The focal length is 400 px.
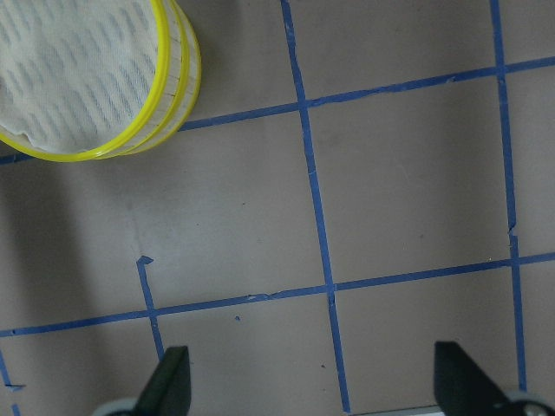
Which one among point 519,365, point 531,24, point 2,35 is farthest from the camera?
point 519,365

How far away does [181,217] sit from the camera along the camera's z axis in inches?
20.76

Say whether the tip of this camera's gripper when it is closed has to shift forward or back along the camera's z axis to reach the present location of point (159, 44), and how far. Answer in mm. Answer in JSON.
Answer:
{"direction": "forward", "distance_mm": 209}

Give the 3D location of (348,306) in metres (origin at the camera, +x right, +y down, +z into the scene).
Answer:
(0.091, 0.131, 0.536)

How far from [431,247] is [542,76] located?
23.9 centimetres

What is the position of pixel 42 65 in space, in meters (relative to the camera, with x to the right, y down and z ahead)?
(-0.245, -0.148, 0.416)

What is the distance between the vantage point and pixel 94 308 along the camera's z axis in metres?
0.558

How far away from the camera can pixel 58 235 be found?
0.542m

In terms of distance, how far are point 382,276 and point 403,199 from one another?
0.103 meters

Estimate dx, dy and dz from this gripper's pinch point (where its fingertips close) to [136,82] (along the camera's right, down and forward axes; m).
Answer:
(-0.159, -0.187, 0.255)

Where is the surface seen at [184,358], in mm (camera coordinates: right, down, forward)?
(-33, 52, 138)

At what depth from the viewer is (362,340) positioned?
543mm

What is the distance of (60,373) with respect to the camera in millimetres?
579

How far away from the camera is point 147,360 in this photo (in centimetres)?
56.7

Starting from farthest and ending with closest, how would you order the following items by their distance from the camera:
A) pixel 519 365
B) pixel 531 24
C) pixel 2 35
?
pixel 519 365 → pixel 531 24 → pixel 2 35

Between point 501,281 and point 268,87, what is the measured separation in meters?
0.385

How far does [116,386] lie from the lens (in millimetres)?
577

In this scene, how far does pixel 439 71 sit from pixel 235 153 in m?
0.264

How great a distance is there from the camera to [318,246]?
524 millimetres

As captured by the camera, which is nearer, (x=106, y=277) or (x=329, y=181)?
(x=329, y=181)

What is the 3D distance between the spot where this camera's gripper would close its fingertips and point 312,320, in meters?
0.395

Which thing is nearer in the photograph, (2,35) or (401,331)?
(2,35)

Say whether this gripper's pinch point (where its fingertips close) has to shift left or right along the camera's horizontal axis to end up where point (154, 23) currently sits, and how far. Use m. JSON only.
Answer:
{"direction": "left", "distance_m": 0.136}

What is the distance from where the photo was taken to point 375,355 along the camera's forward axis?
546 mm

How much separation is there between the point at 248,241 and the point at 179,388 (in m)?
0.397

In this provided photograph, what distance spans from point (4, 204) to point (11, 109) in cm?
17.6
